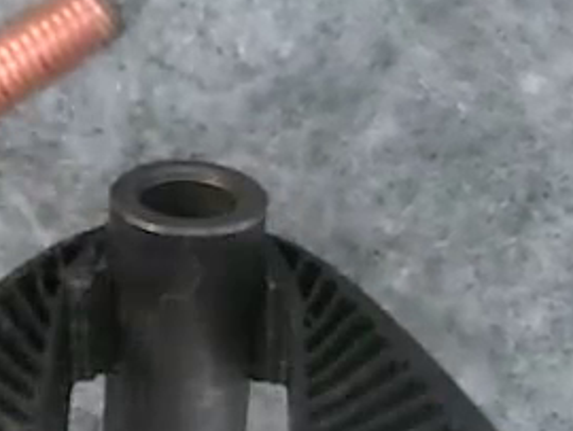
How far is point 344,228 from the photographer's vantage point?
134mm

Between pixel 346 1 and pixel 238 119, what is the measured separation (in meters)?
0.022

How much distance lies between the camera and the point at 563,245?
14.0cm

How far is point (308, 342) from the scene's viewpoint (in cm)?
10.7

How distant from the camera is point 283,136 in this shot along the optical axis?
0.428ft

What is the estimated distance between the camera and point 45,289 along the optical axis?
0.111 metres

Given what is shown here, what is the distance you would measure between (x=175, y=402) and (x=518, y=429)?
2.22 inches

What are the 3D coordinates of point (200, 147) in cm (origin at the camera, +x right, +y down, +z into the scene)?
(-1.2, -0.9, 12.9)

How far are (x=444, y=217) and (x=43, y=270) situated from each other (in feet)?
0.184

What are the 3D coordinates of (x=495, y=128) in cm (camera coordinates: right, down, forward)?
(2.9, -1.2, 13.4)

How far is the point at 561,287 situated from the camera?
0.141 m

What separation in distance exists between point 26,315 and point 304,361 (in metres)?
0.031

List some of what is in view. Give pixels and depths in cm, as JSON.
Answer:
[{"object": "sleeve", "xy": [179, 340], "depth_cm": 11.2}]

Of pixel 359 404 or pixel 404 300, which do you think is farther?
pixel 404 300

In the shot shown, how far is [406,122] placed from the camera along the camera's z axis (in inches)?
5.20

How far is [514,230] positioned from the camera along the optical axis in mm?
138

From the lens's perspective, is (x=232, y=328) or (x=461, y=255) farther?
(x=461, y=255)

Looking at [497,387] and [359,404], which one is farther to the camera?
[497,387]
